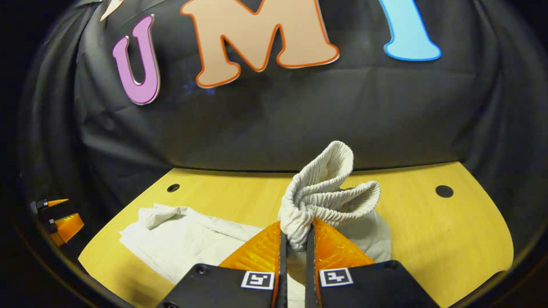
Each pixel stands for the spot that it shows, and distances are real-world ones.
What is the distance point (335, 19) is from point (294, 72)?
0.520 feet

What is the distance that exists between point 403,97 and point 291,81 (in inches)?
10.03

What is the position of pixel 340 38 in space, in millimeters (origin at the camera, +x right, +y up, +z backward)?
(124, 255, -277)

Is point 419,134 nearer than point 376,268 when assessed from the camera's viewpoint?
No

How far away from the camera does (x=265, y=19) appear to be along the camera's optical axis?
0.923 ft

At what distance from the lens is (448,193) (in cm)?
30.6

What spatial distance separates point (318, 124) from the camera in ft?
1.37

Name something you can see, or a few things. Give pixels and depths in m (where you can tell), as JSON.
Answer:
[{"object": "legs", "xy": [183, 244]}, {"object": "waistband", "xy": [328, 189], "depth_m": 0.152}]

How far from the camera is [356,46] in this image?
27.8cm

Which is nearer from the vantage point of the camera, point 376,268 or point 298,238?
point 376,268

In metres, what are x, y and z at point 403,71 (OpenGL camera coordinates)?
(0.269, 0.194, -0.279)

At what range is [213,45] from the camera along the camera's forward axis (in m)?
0.34

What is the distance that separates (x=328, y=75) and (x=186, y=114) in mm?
406

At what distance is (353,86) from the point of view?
0.34 metres

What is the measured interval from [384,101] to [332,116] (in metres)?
0.13

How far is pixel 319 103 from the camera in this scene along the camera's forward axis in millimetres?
384

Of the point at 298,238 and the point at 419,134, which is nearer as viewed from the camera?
the point at 298,238

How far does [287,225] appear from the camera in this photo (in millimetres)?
112
